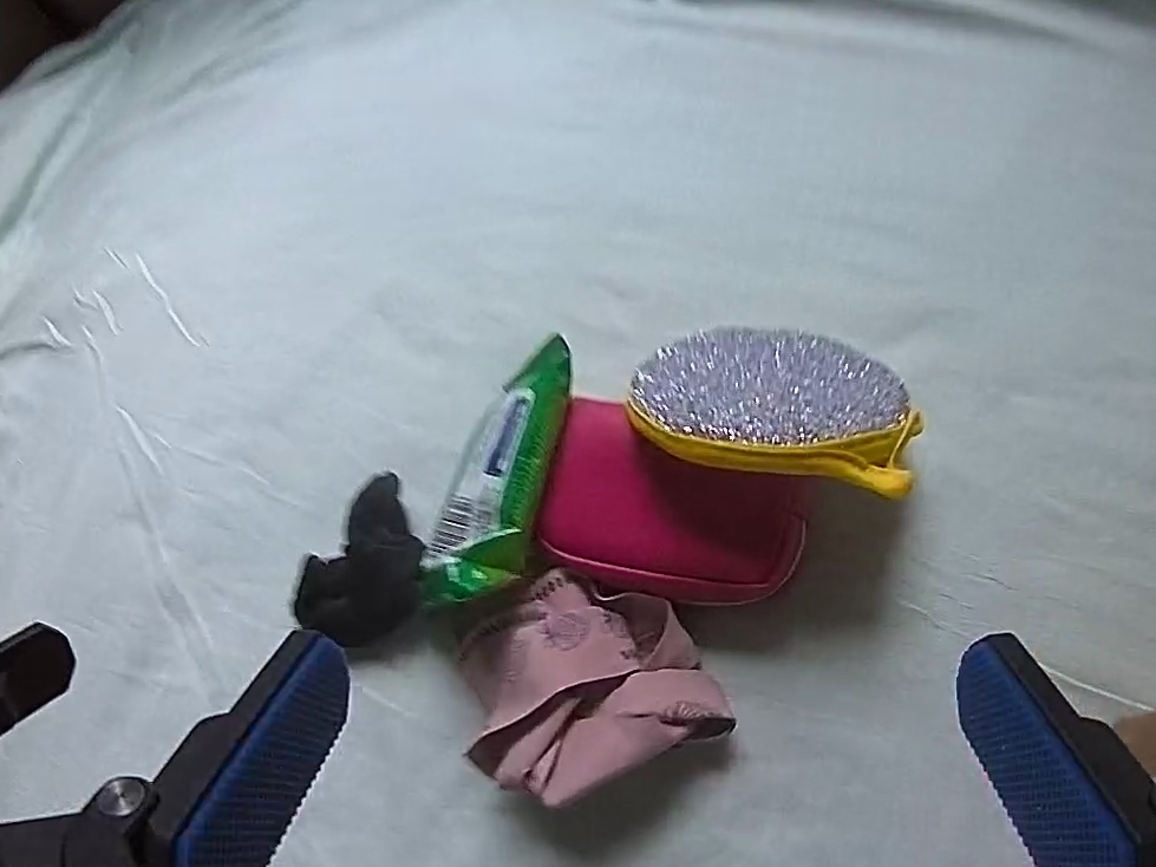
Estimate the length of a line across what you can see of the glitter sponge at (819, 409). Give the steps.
Real size ≈ 10.6 cm
Edges: (630, 378), (923, 427)
Size in pixels = √((923 − 630)² + (427 − 378)²) = 297 px
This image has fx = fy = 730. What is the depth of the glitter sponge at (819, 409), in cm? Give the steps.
Depth = focal length × real size / size in pixels = 730 × 10.6 / 297 = 26.1 cm
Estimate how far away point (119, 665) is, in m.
0.316
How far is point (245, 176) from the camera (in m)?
0.456
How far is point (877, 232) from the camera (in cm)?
31.7
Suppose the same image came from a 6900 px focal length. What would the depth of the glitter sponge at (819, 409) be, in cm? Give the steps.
Depth = focal length × real size / size in pixels = 6900 × 10.6 / 297 = 246.3 cm
